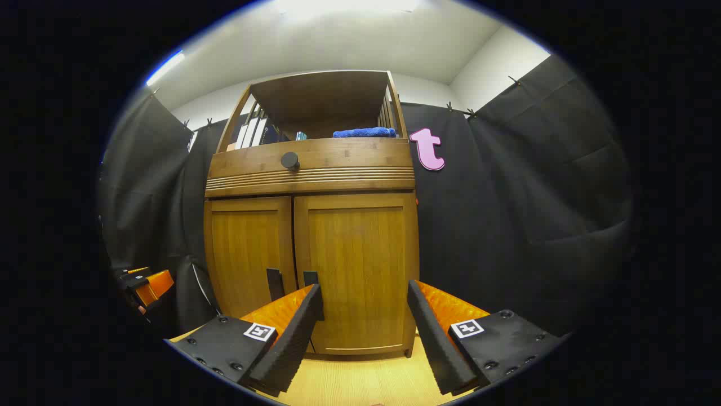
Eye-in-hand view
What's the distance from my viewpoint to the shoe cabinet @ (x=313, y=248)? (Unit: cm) Approximately 40.6cm
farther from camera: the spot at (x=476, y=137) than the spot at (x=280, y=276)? Yes
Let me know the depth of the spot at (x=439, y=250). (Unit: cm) Approximately 100.0cm
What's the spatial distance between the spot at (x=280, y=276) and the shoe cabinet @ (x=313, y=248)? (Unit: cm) Approximately 12.1cm
